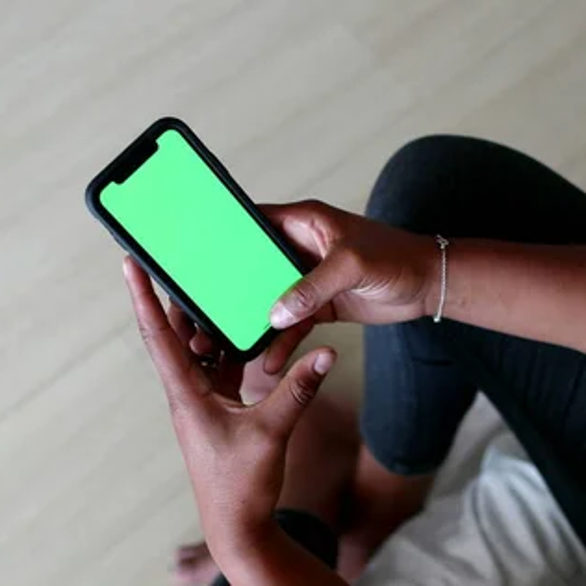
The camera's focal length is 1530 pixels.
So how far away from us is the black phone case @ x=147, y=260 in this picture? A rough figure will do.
It's 37in away.
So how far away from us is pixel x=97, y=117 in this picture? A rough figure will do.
It's 53in away.
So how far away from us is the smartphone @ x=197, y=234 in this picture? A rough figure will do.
It's 37in away.
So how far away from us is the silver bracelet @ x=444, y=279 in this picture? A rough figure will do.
It's 37in away.
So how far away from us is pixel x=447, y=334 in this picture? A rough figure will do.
It's 40in away.
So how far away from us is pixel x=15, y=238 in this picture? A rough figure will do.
It's 51in away.
